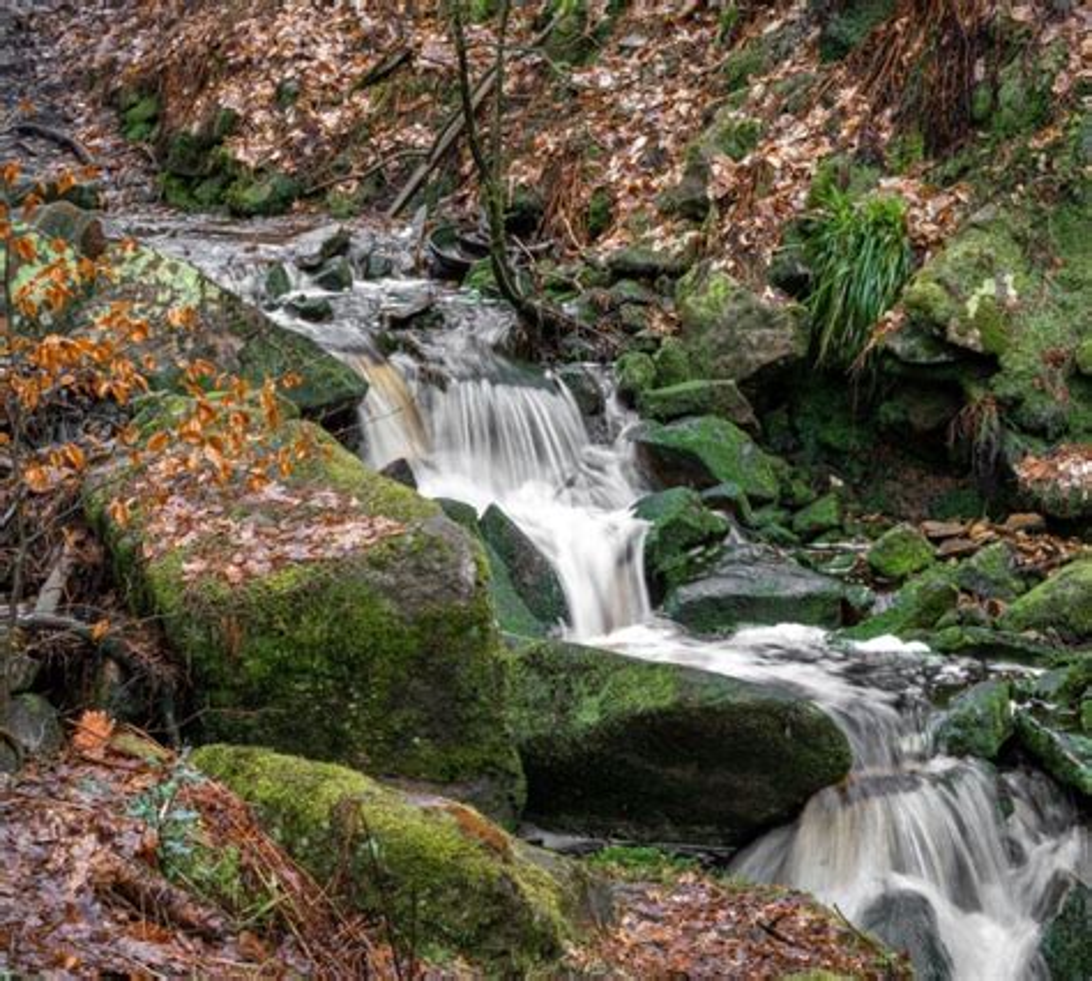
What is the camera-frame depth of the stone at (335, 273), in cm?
1167.2
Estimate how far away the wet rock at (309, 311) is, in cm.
1074.2
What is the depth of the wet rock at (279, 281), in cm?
1132.0
